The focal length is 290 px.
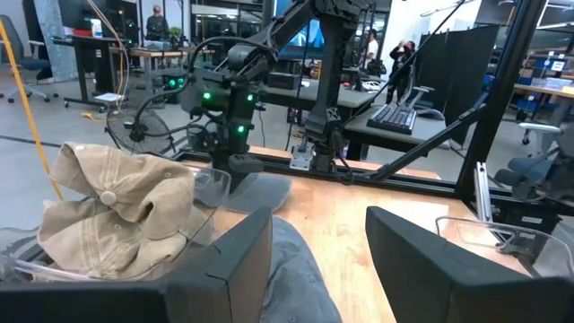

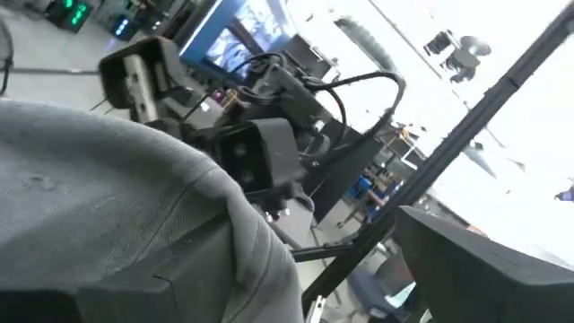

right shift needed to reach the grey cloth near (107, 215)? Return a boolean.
false

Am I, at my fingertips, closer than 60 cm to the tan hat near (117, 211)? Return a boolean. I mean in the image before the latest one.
true

